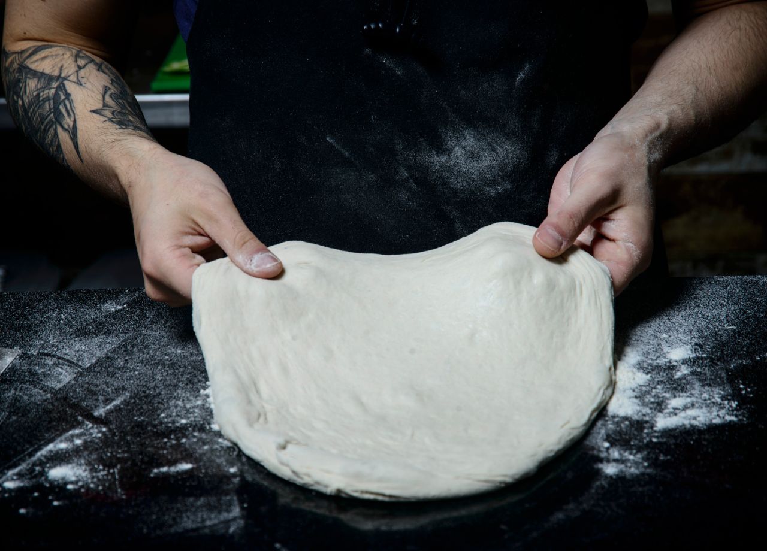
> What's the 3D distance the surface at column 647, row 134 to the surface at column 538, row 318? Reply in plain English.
Roughly 0.191 meters.
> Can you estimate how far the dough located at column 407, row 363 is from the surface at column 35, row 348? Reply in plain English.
approx 0.308 meters
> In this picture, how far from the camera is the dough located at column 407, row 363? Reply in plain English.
Depth: 0.714 meters.
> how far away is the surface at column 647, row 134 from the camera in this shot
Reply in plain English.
0.803 meters.
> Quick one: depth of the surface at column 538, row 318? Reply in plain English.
Maybe 0.731 meters.
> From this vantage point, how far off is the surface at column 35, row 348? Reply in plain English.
Roughly 0.796 meters.
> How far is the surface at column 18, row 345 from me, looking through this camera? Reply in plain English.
0.803 meters, roughly.
